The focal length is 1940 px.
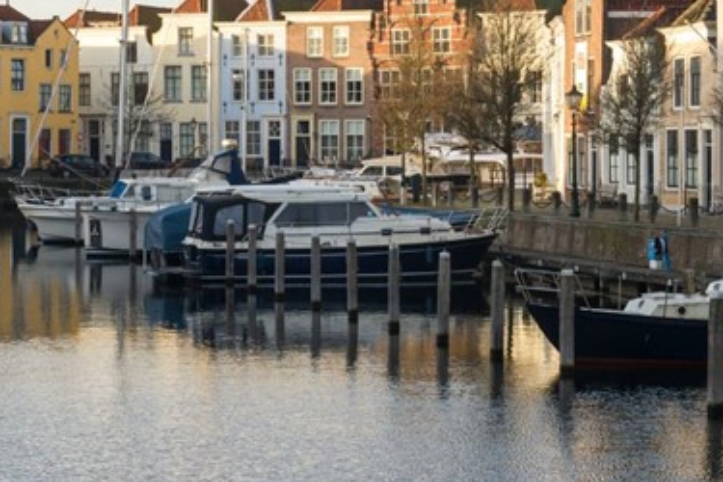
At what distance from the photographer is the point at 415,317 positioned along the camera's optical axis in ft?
158

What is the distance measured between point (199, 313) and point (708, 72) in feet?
84.3

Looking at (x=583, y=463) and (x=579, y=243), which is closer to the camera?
(x=583, y=463)

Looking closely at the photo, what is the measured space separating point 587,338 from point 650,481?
31.9 ft

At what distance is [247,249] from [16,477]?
2877cm

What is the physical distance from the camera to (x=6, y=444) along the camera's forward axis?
2938 centimetres

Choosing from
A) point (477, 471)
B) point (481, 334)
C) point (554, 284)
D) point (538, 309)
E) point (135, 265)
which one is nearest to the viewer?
point (477, 471)

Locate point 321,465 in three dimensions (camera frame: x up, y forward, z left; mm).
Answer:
(-3178, 27556, 573)

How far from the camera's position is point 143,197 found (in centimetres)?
7130

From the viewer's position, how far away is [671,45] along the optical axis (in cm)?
7064

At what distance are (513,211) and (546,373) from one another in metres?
27.9

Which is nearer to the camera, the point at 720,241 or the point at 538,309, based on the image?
the point at 538,309

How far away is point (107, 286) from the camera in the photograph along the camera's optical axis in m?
58.3

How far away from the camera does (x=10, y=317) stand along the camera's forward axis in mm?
48792

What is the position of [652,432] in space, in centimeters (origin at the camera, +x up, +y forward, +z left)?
(-296, 3008, -450)

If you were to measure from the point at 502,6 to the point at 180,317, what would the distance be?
29329 mm

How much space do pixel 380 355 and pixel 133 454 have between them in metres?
12.1

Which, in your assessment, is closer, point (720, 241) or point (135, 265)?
point (720, 241)

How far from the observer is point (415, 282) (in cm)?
5543

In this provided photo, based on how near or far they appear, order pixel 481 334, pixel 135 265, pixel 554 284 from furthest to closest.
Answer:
pixel 135 265
pixel 554 284
pixel 481 334

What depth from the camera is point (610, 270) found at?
52.0 m

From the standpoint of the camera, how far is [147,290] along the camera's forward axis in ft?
187

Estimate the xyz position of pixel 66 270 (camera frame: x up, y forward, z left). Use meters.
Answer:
(-0.98, 64.03, 9.72)
